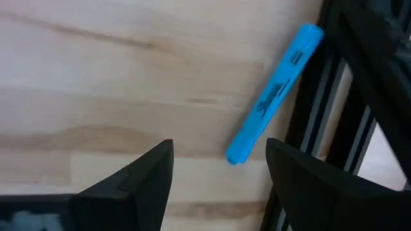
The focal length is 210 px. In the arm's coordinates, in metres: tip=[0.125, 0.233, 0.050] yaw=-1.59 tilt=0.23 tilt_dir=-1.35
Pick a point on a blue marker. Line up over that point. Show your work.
Blue marker: pixel (275, 93)
Spot straight below the gripper: (203, 117)
Offset right in the image ≈ 0.054 m
Offset up in the image ≈ 0.018 m
Image right, in the arm's axes = (cos(yaw), sin(yaw)) = (cos(-1.59), sin(-1.59)) = (-0.019, -1.000)
Image up, in the arm's axes = (-sin(yaw), cos(yaw)) = (1.000, -0.019)
Move = offset right × image right + offset up × image up = 0.054 × (-0.019, -1.000) + 0.018 × (1.000, -0.019) = (0.017, -0.054) m
Target = tip + move = (0.125, 0.233) + (0.017, -0.054) = (0.142, 0.179) m
Distance to move = √(0.017² + (-0.054)²) = 0.057 m
Already lined up (within 0.02 m)? 0.057 ≥ 0.02, so no
